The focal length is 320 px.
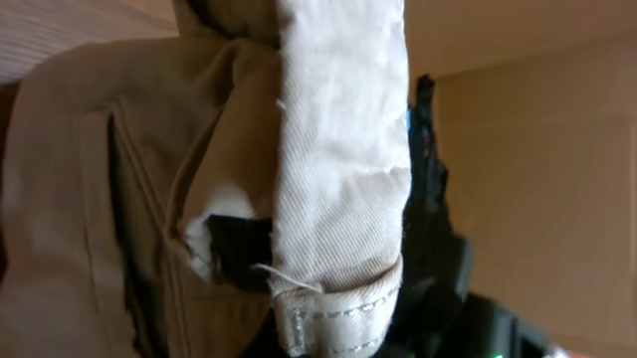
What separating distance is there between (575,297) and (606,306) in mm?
60

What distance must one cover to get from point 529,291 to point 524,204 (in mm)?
243

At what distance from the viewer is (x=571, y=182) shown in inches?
31.02

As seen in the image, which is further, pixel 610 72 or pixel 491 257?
pixel 491 257

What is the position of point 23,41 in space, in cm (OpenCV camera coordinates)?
(-19.1, -9.0, 20.7)

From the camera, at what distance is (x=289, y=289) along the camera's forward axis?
0.219 feet

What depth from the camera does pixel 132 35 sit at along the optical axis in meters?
0.26

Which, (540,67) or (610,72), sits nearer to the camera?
(610,72)

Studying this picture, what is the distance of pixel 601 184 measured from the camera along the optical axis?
0.76 m

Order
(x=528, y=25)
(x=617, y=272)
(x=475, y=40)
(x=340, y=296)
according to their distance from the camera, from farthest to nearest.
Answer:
(x=617, y=272)
(x=475, y=40)
(x=528, y=25)
(x=340, y=296)

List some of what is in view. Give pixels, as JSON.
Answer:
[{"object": "waistband", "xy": [338, 149]}]

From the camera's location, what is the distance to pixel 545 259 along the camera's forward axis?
83.9cm

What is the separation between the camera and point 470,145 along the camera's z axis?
0.91 meters

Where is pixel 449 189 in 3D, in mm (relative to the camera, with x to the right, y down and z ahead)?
(380, 28, 946)

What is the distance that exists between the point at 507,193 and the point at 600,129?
24.6cm

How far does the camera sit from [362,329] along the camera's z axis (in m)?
0.07

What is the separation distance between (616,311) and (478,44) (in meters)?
0.73

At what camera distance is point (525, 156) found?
2.738ft
